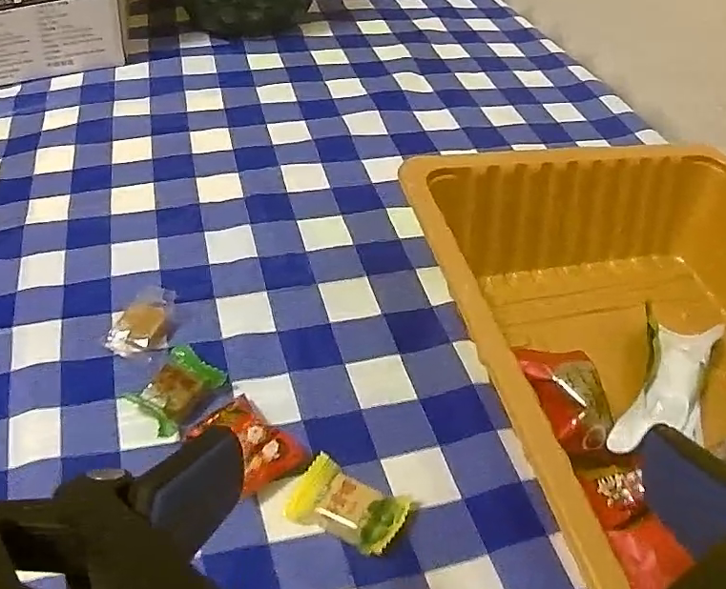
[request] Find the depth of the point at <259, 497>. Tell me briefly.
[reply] The estimated depth of the point at <259, 497> from the camera is 0.286 m.
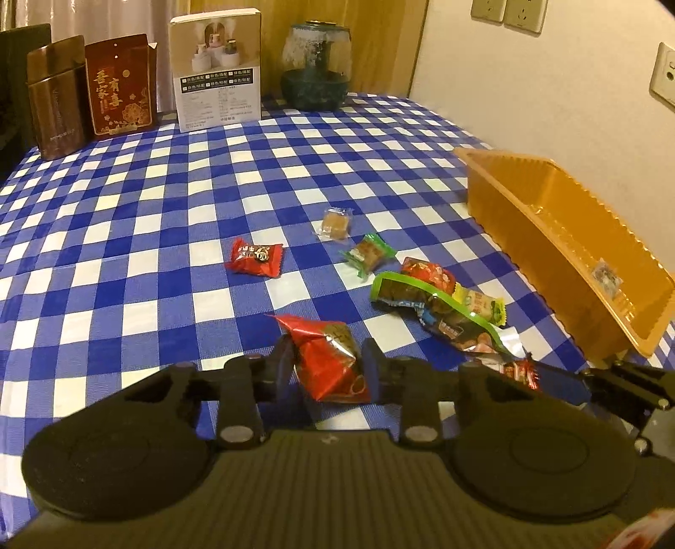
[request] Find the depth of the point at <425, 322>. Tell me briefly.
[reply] The estimated depth of the point at <425, 322> from the camera is 0.201 m.
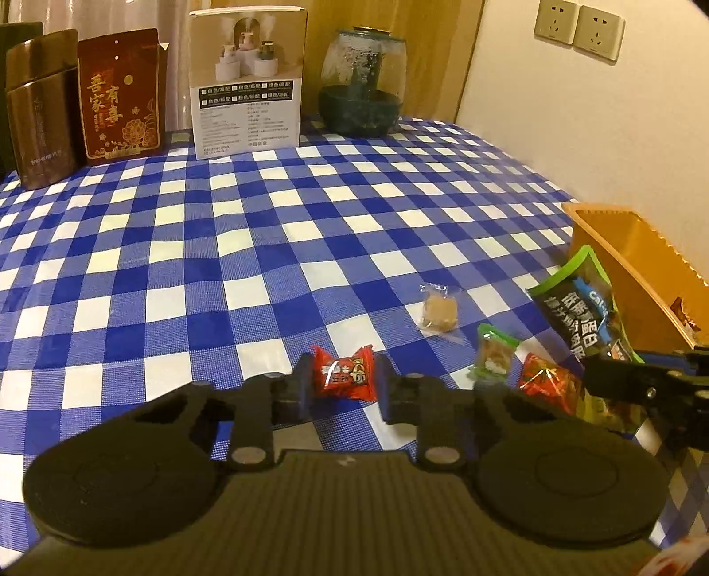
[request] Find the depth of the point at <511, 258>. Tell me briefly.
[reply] The estimated depth of the point at <511, 258> from the camera is 0.280 m.
